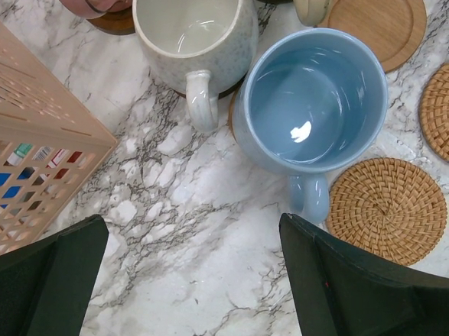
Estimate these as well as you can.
**The blue cup at 310,103 sits on which side of the fingers, left or right?
(A) right
(B) left**
A

**The woven coaster at 386,210 sits on which side of the fingers, left or right?
(A) right
(B) left**
A

**Check the distance from my fingertips to the cream cup at 193,30.
(A) 80.3 cm
(B) 10.4 cm
(C) 40.7 cm
(D) 20.6 cm**
D

**How far is it, along the gripper's heading, from the fingertips to the blue cup at 310,103?
(A) 14.2 cm
(B) 4.6 cm
(C) 8.1 cm
(D) 24.8 cm**
A

**Question for the scene: gripper goes 3.5 cm ahead in its facing direction — is the woven coaster at 386,210 still beyond it?
(A) No
(B) Yes**
B

